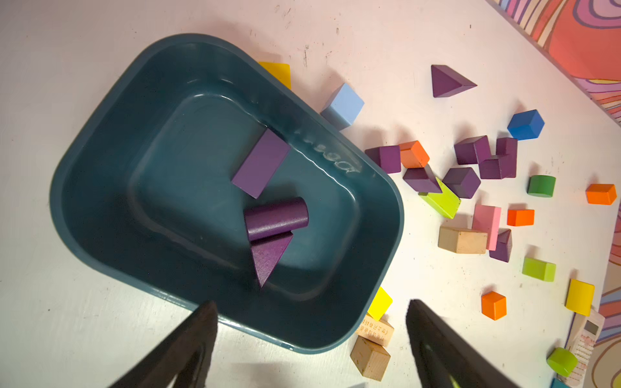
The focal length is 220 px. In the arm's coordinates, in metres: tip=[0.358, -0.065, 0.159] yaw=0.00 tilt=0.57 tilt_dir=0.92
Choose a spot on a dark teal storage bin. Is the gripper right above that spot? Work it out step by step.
Dark teal storage bin: at (100, 161)
Where the gripper would land: (267, 246)
Offset right in the picture ≈ -0.114 m
Offset up in the picture ≈ 0.068 m
Picture right, in the arm's axes = (cos(yaw), sin(yaw)) = (cos(0.00), sin(0.00)) = (1.000, 0.000)
Picture up, in the arm's axes = (-sin(yaw), cos(yaw)) = (0.000, 1.000)
Move = offset right · picture right + offset up · picture up = -0.114 · (1.000, 0.000) + 0.068 · (0.000, 1.000) = (-0.114, 0.068) m
Target = tip + move = (0.358, -0.065) + (-0.114, 0.068) = (0.244, 0.003) m
Length of the move = √((-0.114)² + 0.068²) = 0.133 m
Lined up (within 0.02 m)? 0.133 ≥ 0.02, so no
